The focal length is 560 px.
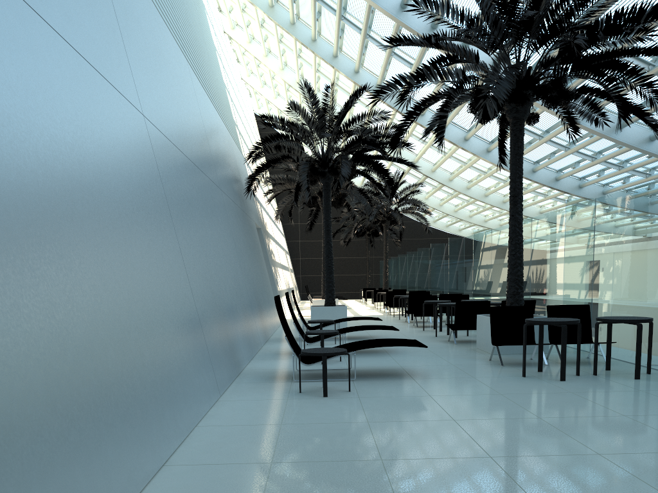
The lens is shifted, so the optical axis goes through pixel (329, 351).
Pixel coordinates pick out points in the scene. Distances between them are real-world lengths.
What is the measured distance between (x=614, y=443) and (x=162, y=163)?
557 cm

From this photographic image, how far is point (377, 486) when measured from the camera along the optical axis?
12.0 feet

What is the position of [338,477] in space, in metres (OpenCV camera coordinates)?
(0.06, 0.87, 3.83)

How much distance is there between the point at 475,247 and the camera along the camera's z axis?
15.2 meters

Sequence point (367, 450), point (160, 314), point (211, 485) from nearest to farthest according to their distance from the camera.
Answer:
point (211, 485)
point (367, 450)
point (160, 314)

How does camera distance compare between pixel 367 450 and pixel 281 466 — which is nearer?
pixel 281 466

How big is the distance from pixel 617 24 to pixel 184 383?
854cm

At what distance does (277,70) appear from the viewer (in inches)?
1040

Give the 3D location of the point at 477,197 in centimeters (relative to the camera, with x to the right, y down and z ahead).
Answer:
(723, -749, 2734)

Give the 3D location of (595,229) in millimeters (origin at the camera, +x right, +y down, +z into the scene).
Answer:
(4543, -2069, 9556)

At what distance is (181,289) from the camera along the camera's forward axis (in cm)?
601

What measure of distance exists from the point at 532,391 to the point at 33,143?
5.56 meters

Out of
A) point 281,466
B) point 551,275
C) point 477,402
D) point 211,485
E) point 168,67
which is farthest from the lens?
point 551,275

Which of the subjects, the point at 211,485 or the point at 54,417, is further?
the point at 211,485

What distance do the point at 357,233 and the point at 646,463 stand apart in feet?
111

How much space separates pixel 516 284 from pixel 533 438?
601 centimetres

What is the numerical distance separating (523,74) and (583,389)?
240 inches

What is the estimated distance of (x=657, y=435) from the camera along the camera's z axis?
15.4ft

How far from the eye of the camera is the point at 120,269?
426cm

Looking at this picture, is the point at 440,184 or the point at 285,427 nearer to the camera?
the point at 285,427

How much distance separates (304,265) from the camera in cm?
4010

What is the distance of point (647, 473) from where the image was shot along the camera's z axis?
3793 millimetres

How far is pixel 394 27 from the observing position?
1600cm
